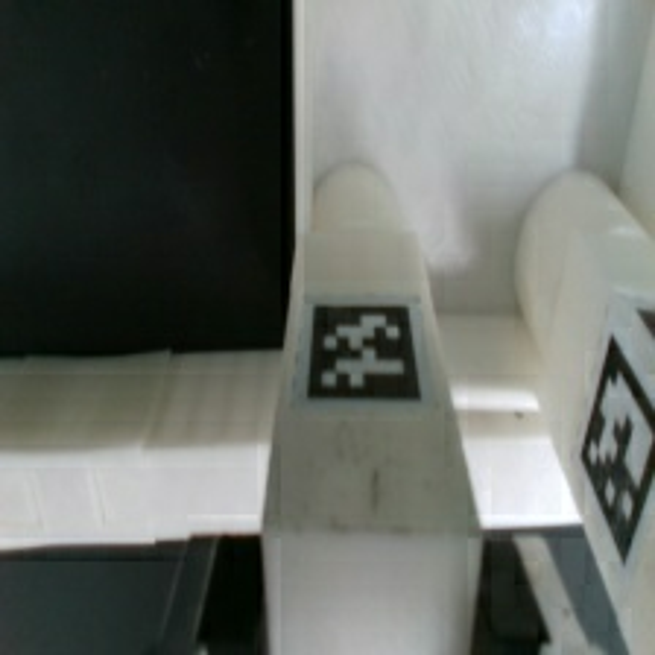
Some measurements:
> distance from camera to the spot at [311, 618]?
0.067 m.
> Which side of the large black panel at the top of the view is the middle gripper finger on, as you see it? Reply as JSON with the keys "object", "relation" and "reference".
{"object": "middle gripper finger", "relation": "to the right of", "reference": "large black panel"}
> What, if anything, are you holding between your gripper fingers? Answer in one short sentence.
I'm not holding anything between my fingers.
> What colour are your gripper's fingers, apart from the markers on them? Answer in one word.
White
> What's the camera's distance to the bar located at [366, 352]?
0.084 m.
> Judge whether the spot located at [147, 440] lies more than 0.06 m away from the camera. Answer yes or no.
Yes.
